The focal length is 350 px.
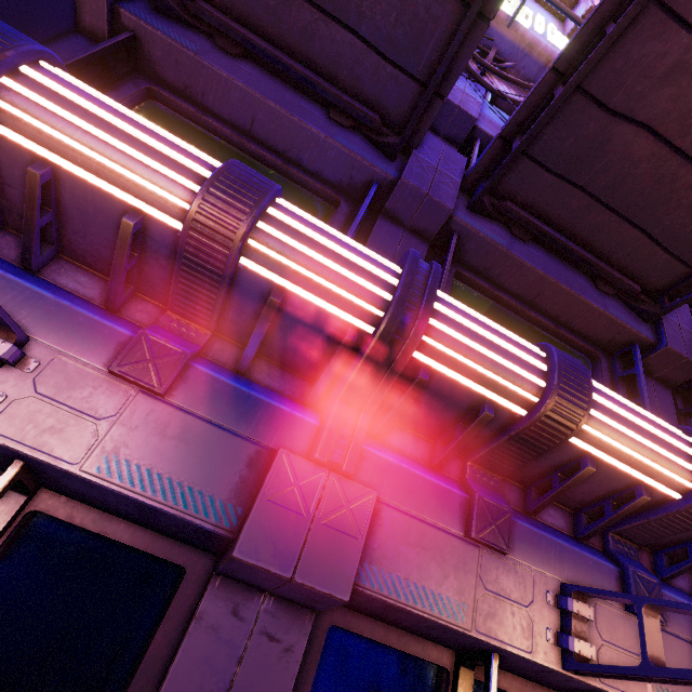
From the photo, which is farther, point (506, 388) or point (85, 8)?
point (85, 8)

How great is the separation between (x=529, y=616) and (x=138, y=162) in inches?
185

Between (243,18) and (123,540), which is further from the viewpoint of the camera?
(243,18)

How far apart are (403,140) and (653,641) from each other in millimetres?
5657

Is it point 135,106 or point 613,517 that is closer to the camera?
point 613,517

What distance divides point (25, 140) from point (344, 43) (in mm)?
3992

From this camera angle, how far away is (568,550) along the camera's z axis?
3330mm

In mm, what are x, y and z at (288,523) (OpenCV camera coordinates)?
(-407, 1250, 2432)

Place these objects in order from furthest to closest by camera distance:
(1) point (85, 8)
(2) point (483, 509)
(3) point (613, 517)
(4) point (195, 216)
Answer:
(1) point (85, 8), (3) point (613, 517), (2) point (483, 509), (4) point (195, 216)

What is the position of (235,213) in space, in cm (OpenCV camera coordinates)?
(-79, -94, 245)

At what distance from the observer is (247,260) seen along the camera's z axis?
261 centimetres

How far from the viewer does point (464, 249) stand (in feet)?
17.5

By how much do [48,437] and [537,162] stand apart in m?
6.28

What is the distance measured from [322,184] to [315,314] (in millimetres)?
3134

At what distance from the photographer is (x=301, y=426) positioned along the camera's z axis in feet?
9.46

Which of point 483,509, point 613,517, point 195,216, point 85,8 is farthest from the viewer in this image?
point 85,8

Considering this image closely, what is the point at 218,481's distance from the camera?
2.50 m

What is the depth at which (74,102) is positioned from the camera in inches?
95.1

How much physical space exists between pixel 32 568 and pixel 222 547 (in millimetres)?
1327

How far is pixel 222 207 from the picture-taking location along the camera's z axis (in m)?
2.44

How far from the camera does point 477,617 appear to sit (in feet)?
9.07

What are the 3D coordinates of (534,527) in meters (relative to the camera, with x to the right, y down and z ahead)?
(1.81, 1.74, 3.32)

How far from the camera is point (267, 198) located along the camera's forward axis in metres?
2.58
